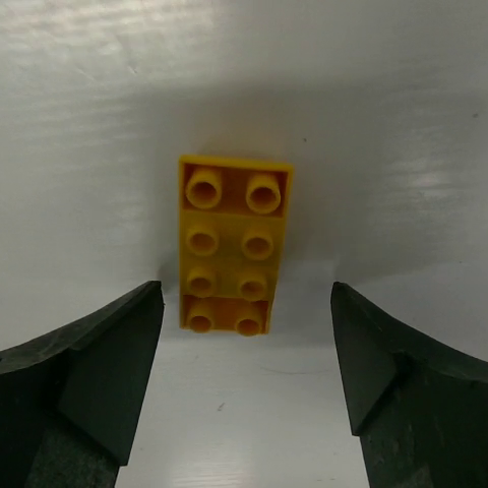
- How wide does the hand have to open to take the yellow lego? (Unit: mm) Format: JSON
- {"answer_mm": 30}
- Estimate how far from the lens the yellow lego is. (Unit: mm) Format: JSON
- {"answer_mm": 114}
